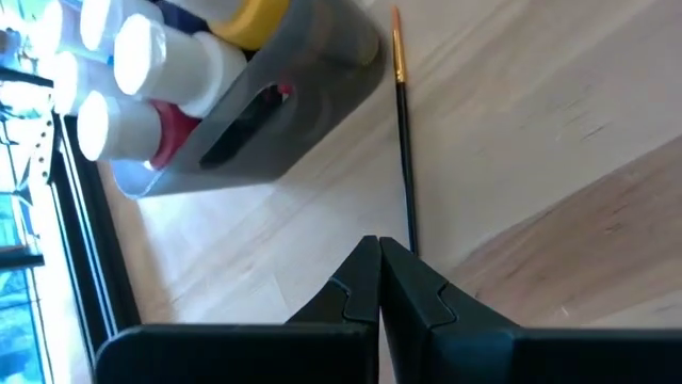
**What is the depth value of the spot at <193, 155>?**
14.8 cm

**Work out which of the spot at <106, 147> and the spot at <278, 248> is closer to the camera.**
the spot at <106, 147>

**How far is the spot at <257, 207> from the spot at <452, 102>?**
13.8 cm

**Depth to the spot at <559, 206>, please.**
14.0 cm

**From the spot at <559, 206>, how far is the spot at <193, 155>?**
15.5 cm

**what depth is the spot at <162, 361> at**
3.5 cm

